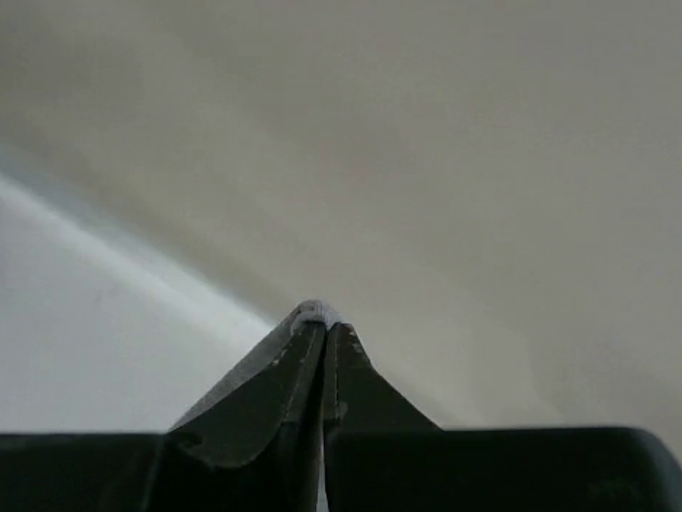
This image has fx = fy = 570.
Which is the more faraway one, the spot at pixel (73, 411) or the spot at pixel (402, 279)?
a) the spot at pixel (402, 279)
b) the spot at pixel (73, 411)
a

Guess how far the spot at pixel (607, 312) is from the lens.
a) 0.368 m
b) 0.589 m
b

Which one is closer to the lens, the spot at pixel (357, 180) or the spot at pixel (476, 13), in this image?
a) the spot at pixel (476, 13)
b) the spot at pixel (357, 180)
a

